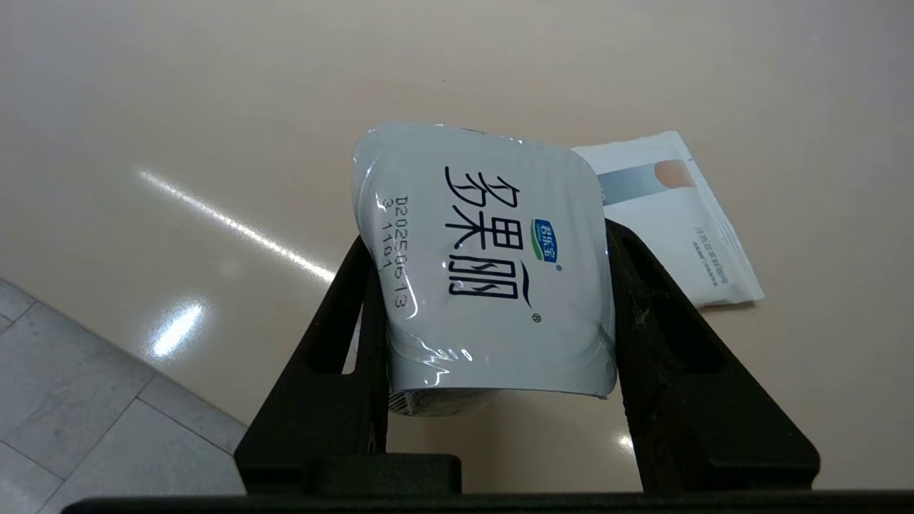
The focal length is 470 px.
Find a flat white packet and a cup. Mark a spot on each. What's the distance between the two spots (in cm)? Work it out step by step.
Flat white packet: pixel (679, 222), depth ≈ 22.2 cm
Cup: pixel (485, 264), depth ≈ 9.8 cm
Gap in the image plane ≈ 10.2 cm
Depth gap = 22.2 − 9.8 = 12.4 cm
Distance = √(gap in the image plane² + depth gap²) = √(10.2² + 12.4²) = 16.1 cm
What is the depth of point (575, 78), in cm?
27.0
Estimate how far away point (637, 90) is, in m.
0.27
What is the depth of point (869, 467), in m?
0.19
